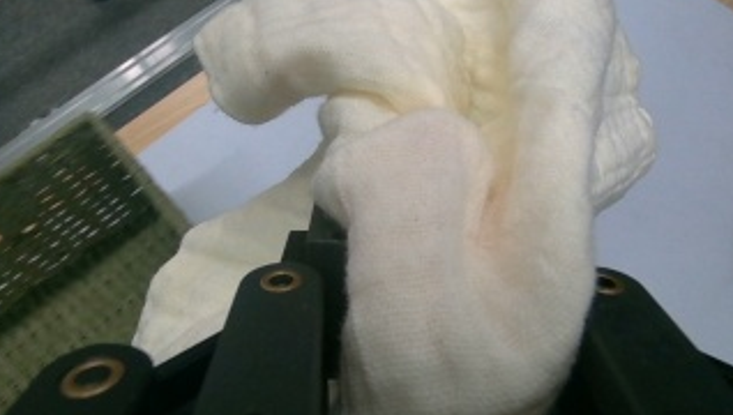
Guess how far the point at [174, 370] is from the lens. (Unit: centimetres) Roughly 6.9 centimetres from the viewpoint.
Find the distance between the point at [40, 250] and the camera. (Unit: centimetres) I'd say 34.4 centimetres.
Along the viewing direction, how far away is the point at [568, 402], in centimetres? Depth: 7.1 centimetres.
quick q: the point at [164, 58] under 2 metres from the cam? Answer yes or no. Yes
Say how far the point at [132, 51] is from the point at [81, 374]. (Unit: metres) About 1.366 metres apart.
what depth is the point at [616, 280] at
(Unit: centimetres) It's 8.1 centimetres away.
